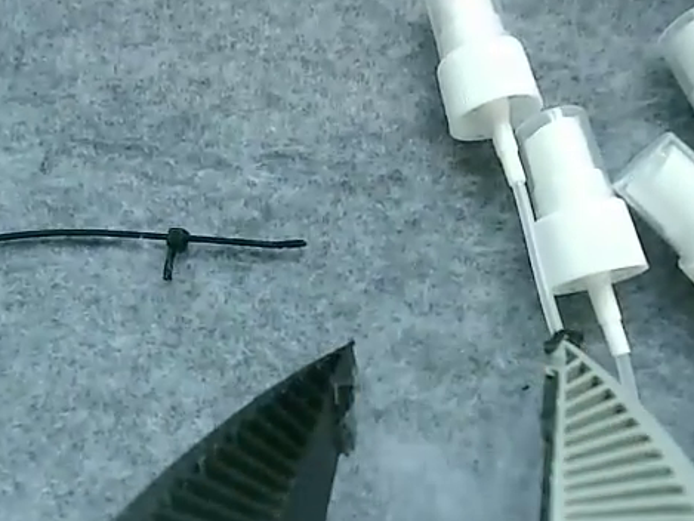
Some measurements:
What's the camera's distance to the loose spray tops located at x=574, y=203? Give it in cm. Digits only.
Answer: 14.9
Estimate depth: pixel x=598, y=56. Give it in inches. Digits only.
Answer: 6.8
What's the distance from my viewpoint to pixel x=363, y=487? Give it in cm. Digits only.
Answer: 16.3
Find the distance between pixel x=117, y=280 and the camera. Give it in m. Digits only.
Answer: 0.185
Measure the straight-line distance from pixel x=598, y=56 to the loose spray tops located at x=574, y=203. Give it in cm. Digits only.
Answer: 4.9
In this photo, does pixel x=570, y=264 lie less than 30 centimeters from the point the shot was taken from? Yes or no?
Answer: yes
